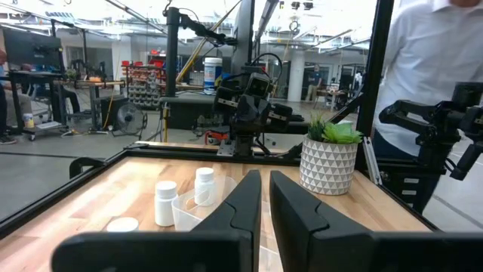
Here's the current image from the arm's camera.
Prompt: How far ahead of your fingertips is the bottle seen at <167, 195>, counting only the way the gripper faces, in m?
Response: 0.270 m.

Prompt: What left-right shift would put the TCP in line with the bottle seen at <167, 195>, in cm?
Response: Left 14.4 cm.

